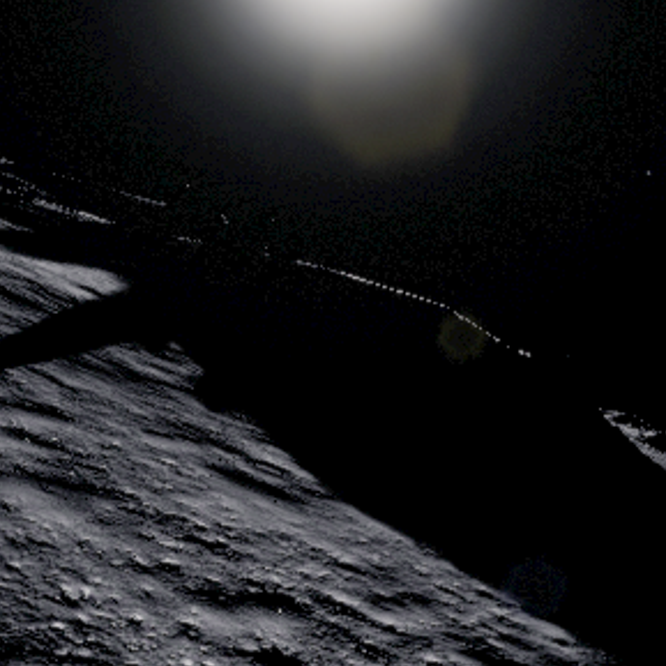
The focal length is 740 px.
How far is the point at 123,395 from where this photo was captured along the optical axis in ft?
37.0

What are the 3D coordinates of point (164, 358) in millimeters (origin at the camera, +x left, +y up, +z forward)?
(3021, -646, 15048)

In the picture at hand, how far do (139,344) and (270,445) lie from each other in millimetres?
4952

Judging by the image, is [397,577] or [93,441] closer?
[397,577]

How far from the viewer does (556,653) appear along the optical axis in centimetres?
710

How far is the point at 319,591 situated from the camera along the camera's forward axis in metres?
6.74

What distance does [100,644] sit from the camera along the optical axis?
15.9 ft

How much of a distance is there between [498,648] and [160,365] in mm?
9102

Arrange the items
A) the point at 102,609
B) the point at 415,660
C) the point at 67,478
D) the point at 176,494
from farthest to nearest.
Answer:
the point at 176,494
the point at 67,478
the point at 415,660
the point at 102,609

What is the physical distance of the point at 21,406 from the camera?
29.8 ft

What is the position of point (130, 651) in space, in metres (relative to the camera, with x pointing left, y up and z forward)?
(1.27, -2.08, 4.86)

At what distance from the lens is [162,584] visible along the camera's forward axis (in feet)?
19.4

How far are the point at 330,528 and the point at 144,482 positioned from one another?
82.4 inches

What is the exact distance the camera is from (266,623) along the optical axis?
5792 millimetres

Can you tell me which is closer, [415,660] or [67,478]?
[415,660]

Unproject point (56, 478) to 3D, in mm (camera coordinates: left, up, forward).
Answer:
(2454, -1416, 7341)

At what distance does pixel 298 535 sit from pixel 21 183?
126 feet

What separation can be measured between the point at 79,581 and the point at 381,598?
282 centimetres

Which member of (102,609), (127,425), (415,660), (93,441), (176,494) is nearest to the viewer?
(102,609)

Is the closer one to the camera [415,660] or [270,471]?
[415,660]

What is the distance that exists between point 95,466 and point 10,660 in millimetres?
3642

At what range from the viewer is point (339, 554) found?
7.89 meters

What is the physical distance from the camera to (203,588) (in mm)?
6052
